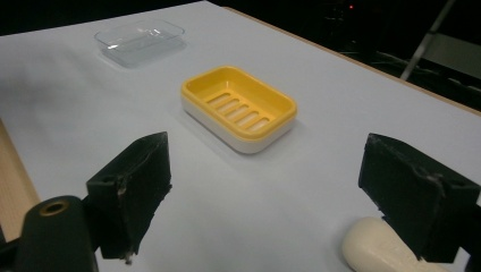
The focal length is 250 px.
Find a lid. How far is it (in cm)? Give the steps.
Location: (141, 39)
Edge pixels: (102, 53), (184, 32)
Span in the image = √((184 - 102)² + (53 - 32)²) = 85 px
Real span ≈ 15.9 cm
Distance = focal length × real span / span in the image = 250 × 15.9 / 85 = 46.8 cm
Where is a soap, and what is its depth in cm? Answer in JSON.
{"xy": [377, 249], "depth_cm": 17.7}
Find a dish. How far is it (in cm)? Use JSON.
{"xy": [238, 108], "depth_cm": 32.1}
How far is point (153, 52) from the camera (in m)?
0.432
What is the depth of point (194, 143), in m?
0.284
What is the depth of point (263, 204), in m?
0.234
